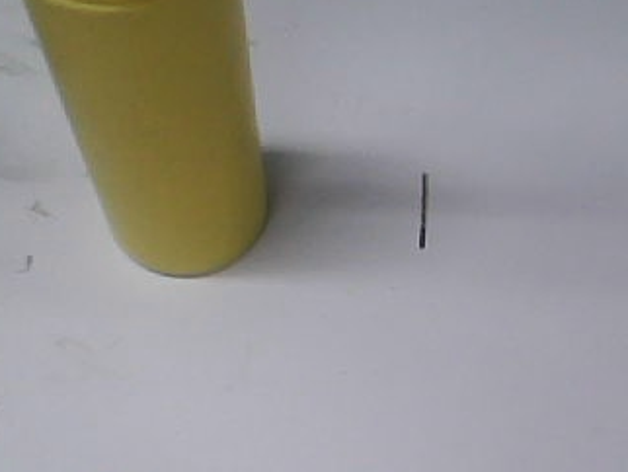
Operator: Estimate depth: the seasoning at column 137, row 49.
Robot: ~27.0cm
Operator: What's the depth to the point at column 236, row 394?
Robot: ~35.6cm
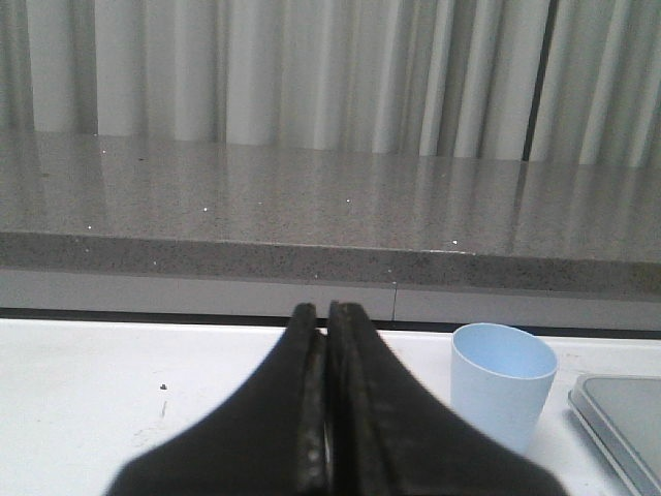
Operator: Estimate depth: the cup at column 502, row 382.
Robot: ~34.7cm
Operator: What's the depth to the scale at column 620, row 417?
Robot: ~38.1cm
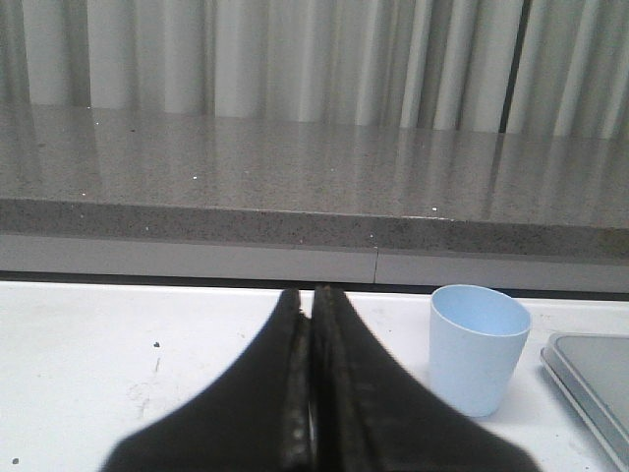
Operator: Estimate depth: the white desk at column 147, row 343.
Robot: ~44.2cm
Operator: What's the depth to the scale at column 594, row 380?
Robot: ~37.6cm
